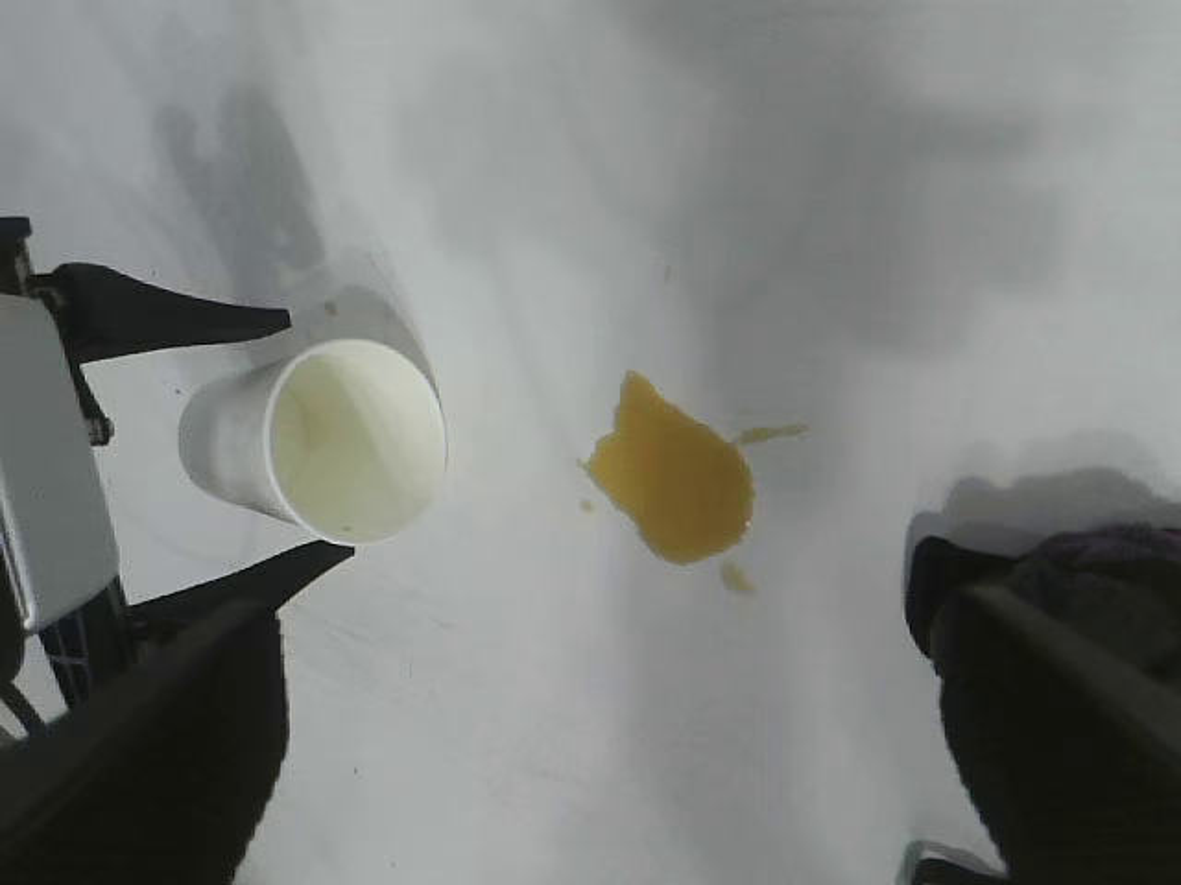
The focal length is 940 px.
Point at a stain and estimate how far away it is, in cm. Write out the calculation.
Position in the image: (667, 469)
Opposite edges: (609, 435), (742, 534)
Size in pixels = √((742 - 609)² + (534 - 435)²) = 166 px
Physical size ≈ 5.2 cm
Distance from the camera = focal length · physical size / size in pixels = 940 · 5.2 / 166 = 29.4 cm
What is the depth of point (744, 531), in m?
0.28
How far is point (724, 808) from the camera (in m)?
0.30
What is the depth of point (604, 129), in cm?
27.8
